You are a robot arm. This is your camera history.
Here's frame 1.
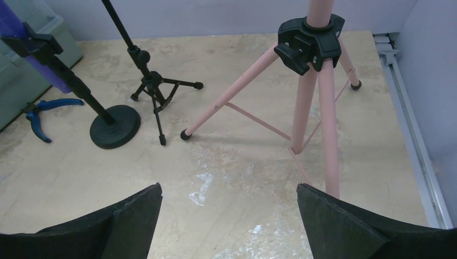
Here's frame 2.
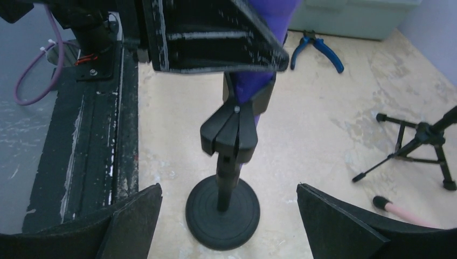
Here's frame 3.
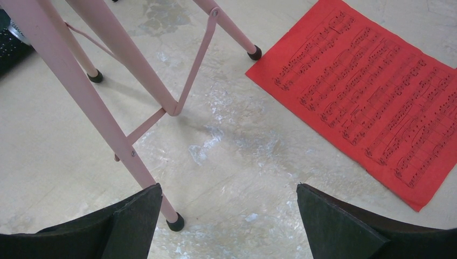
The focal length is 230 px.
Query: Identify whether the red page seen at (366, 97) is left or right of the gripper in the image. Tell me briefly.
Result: right
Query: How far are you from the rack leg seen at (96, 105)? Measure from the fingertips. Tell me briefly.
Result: Distance is 3.9 inches.
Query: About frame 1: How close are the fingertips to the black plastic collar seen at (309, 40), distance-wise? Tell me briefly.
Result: Estimated at 5.6 inches.
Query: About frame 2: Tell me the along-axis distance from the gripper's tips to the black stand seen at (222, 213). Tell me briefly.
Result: About 3.4 inches, forward only.
